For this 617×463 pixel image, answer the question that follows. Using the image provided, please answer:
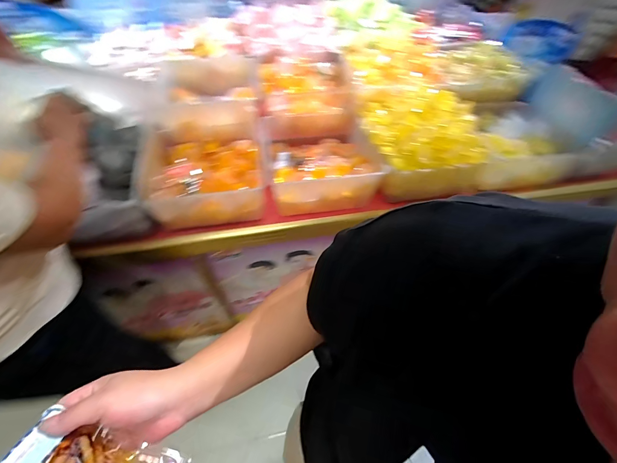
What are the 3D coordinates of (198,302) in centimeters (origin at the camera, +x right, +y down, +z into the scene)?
(-40.5, 25.9, 105.9)

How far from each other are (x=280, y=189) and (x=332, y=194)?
143 mm

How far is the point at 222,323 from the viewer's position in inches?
49.37

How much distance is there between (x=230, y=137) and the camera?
87.6 cm

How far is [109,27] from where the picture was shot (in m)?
1.095

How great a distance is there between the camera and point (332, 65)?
3.382 ft

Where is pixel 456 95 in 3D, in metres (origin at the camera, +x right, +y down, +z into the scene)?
(0.450, -0.414, 0.876)

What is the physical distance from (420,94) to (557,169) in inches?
17.71

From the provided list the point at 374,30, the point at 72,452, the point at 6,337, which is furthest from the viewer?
the point at 374,30

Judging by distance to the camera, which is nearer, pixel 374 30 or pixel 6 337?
pixel 6 337

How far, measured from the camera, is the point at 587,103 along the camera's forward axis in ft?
3.052

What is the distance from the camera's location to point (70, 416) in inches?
9.31

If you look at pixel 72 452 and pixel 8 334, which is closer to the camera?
pixel 72 452

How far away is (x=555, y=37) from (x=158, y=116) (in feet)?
4.068

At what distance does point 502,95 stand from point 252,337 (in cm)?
108.6

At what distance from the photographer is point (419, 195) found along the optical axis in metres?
0.841

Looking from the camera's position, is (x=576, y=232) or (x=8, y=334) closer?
(x=576, y=232)

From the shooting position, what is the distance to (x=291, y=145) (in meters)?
0.931

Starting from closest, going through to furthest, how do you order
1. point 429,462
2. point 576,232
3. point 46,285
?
point 576,232 < point 429,462 < point 46,285

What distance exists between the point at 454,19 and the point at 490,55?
0.378 meters

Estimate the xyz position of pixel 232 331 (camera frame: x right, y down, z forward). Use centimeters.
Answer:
(-8.1, 10.7, 30.7)

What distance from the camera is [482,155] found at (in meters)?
0.764

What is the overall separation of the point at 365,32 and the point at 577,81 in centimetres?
72.3
